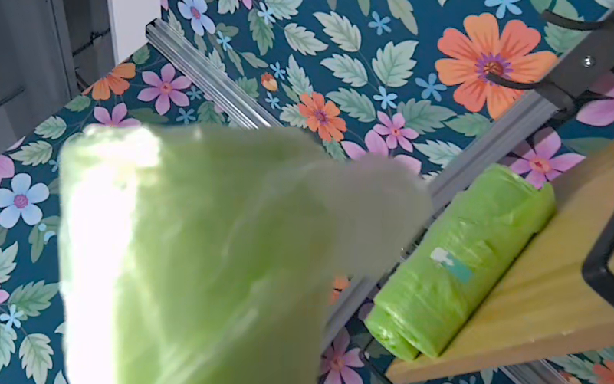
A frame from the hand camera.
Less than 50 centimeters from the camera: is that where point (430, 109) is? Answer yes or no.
no
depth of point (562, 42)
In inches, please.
21.1 inches
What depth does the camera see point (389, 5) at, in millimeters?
605 millimeters
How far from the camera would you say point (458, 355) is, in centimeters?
37.0 centimeters
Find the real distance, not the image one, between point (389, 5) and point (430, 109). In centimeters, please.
13.1 centimeters
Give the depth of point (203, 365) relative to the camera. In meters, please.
0.068 meters
